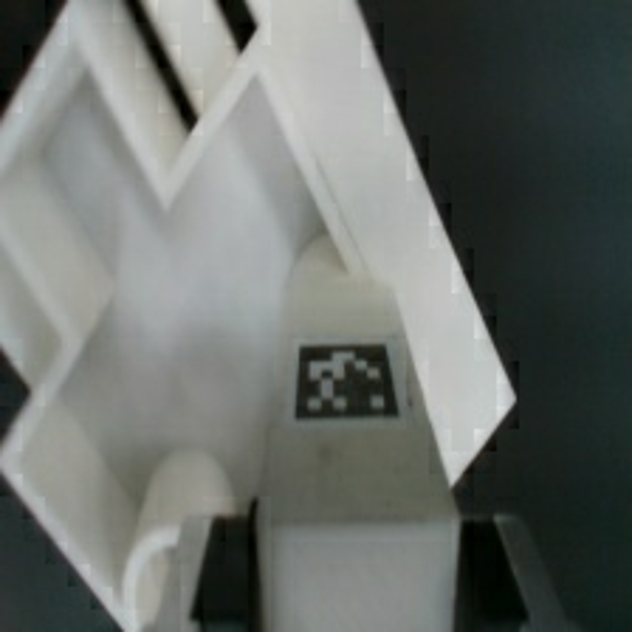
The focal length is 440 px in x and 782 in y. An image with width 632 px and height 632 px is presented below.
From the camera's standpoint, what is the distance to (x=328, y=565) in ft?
0.207

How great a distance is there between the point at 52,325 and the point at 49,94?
0.140 feet

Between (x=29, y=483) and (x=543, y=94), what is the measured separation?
175 millimetres

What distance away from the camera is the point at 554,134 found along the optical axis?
0.150 m

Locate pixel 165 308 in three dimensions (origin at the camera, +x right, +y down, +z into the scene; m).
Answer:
(-0.053, 0.000, 0.152)

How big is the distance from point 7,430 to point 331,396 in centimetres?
13.7

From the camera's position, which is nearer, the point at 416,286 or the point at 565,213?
the point at 416,286

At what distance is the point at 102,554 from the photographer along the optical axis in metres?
0.146

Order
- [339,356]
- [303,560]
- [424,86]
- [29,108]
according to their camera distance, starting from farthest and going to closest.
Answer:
[424,86] → [29,108] → [339,356] → [303,560]

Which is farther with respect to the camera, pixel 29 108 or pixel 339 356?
pixel 29 108

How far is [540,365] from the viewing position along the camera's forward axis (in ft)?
0.552

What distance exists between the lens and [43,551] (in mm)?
170

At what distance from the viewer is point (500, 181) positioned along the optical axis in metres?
0.152

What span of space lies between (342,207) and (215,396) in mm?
67

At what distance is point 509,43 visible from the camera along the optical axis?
0.469 feet

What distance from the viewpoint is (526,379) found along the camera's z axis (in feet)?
0.555

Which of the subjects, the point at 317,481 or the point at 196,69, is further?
the point at 196,69

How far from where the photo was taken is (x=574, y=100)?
148 mm

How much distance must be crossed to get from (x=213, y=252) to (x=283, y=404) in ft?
0.258

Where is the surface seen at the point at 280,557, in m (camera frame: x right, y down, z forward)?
(-0.006, 0.019, 0.063)

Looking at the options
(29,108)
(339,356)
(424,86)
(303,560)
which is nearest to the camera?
(303,560)

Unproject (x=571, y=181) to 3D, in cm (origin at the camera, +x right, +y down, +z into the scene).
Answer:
(8.6, -2.5, 15.4)

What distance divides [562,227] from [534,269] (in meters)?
0.012
